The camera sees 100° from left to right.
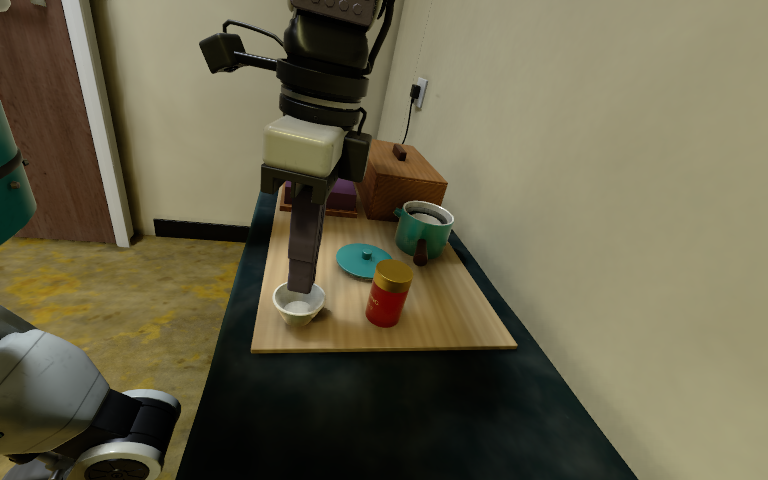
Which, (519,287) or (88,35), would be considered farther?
(88,35)

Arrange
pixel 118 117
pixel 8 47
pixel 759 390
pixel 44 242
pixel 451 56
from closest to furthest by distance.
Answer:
pixel 759 390, pixel 451 56, pixel 8 47, pixel 118 117, pixel 44 242

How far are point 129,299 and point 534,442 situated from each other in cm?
150.5

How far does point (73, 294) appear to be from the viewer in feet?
4.103

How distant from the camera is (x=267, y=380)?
312 millimetres

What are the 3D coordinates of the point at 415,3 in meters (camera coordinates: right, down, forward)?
(0.116, -0.873, 1.204)

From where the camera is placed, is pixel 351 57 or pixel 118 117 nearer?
pixel 351 57

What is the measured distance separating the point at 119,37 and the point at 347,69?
60.49 inches

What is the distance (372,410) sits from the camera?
12.15 inches

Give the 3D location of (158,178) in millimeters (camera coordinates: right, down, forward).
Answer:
(-1053, -287, 1523)

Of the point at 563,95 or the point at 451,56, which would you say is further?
the point at 451,56

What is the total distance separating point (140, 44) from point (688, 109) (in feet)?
5.478

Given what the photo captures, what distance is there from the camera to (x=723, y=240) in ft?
0.970

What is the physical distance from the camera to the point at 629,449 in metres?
0.359

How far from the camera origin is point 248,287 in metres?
0.414

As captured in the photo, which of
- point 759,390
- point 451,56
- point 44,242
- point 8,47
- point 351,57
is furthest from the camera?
point 44,242

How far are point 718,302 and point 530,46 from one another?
48.3 centimetres

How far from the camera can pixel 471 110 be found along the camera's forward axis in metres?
0.749

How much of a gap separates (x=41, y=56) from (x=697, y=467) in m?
1.903

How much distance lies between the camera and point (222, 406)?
0.283 m

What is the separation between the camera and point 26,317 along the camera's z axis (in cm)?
112.8

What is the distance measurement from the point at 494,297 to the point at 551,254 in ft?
0.348

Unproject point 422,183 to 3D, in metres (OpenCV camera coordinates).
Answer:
(0.072, -0.106, 0.613)
